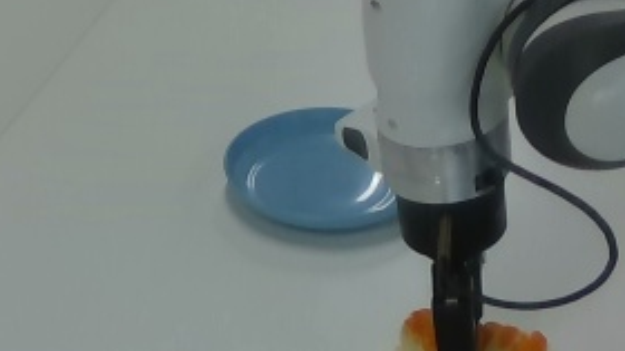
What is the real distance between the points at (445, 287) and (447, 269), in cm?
1.5
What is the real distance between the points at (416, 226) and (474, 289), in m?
0.072
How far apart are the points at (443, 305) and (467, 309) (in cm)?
1.7
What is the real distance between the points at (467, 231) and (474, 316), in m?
0.075
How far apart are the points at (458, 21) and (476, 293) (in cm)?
22.8
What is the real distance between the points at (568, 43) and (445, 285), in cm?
23.9
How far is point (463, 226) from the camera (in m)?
0.932
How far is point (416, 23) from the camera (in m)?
0.834
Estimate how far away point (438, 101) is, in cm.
86.7
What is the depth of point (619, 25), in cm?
76.0
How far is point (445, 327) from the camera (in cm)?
94.8
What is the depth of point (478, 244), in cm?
94.3
